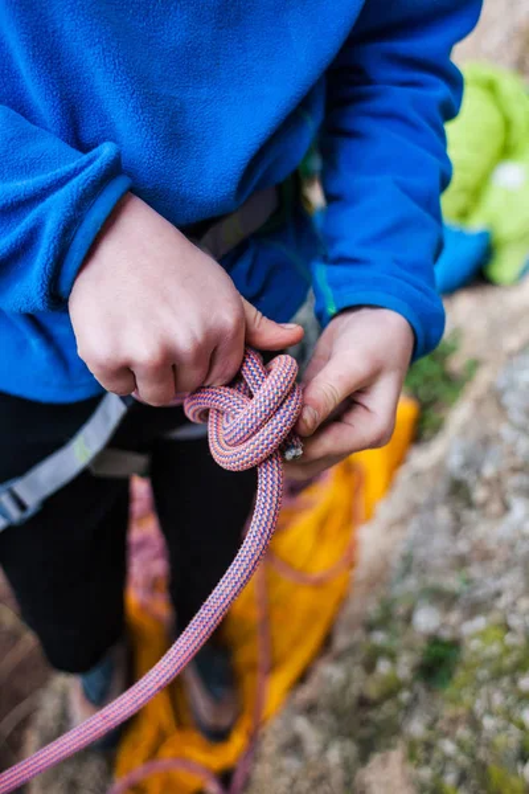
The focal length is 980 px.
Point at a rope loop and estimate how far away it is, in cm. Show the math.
Pixel: (251, 413)
Edge pixels: (212, 454), (296, 364)
Apparent size = sqrt((296 - 212)^2 + (454 - 364)^2) = 123 px
True size ≈ 7.0 cm
Distance = focal length * true size / apparent size = 980 * 7.0 / 123 = 55.8 cm
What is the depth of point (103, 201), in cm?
52.3
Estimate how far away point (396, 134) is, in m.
0.655
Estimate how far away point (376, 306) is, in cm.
63.5
